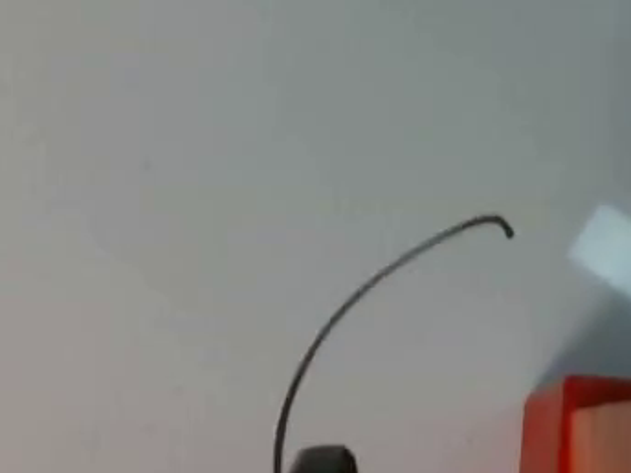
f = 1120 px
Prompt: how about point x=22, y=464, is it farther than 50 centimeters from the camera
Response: no

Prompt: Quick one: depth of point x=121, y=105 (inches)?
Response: Point x=121, y=105 sits about 9.4 inches away.

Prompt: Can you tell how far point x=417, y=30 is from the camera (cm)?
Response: Around 23.5 centimeters.

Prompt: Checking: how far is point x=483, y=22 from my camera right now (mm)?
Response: Somewhere near 234 millimeters.

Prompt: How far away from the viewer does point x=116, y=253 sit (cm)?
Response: It's about 23.7 centimeters away.

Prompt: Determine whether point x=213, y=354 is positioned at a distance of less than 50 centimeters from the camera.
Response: yes

